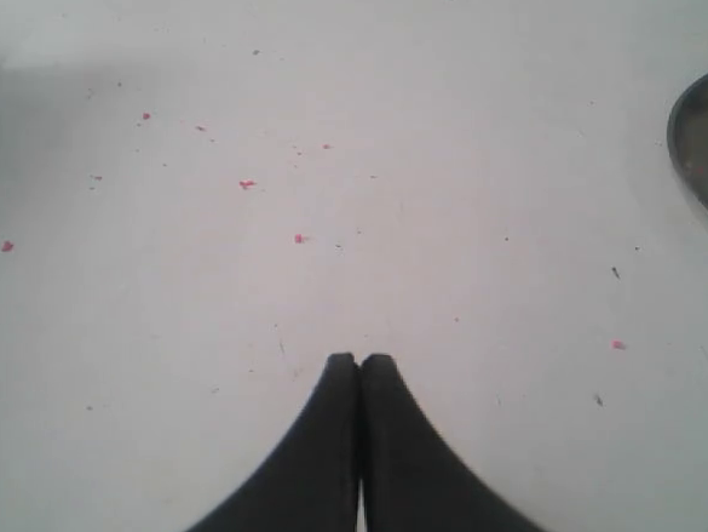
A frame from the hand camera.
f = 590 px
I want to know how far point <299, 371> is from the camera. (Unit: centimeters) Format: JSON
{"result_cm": 26.5}
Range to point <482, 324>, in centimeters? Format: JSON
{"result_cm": 27.4}
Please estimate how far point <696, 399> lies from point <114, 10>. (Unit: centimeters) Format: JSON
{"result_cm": 57.1}
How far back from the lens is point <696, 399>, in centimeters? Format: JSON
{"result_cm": 24.3}
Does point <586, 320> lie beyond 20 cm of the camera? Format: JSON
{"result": true}
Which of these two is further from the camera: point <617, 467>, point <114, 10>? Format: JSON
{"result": "point <114, 10>"}
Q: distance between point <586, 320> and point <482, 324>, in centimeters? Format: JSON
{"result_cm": 4.7}
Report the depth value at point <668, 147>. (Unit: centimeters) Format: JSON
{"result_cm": 34.8}
